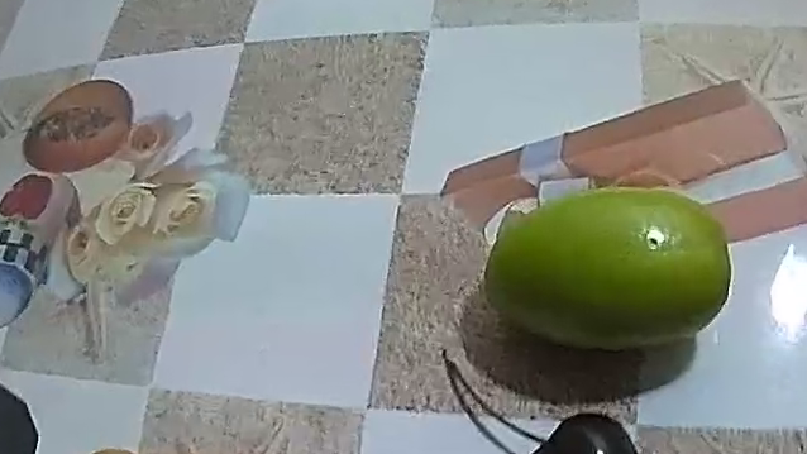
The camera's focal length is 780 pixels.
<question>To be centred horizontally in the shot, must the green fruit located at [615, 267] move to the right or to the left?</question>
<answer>Left</answer>
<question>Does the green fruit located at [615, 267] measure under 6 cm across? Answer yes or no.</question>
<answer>Yes</answer>
